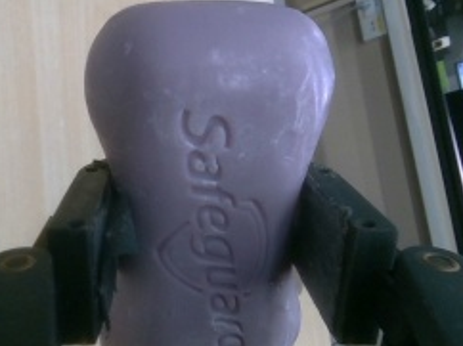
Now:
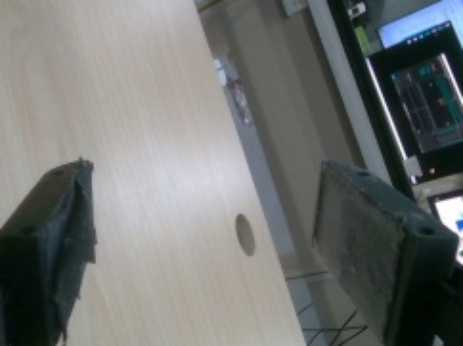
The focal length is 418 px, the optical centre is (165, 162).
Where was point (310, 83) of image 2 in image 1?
[377, 113]
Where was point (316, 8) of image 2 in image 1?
[396, 36]
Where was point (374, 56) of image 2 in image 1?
[451, 94]
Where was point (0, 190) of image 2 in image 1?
hidden
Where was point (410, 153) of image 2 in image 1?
out of view
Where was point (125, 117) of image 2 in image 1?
hidden
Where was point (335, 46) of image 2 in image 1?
[411, 79]
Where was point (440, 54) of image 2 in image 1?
out of view
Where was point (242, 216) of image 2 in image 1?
hidden
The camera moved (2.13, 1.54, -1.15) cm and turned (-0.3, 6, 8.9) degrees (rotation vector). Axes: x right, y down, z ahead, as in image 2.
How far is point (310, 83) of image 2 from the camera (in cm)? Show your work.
Match in image 1: (377, 113)
Lens distortion: small
Without the rotation = (377, 113) rotated by (0.3, -6, -8.9) degrees = (315, 85)
Shift in x = 315 − 310 = 5 px, too small to triangulate
Depth by eye ≈ 184.3 cm
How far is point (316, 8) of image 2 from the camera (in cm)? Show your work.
Match in image 1: (396, 36)
Lens distortion: small
Without the rotation = (396, 36) rotated by (0.3, -6, -8.9) degrees = (321, 10)
Shift in x = 321 − 316 = 5 px, too small to triangulate
Depth by eye ≈ 173.7 cm
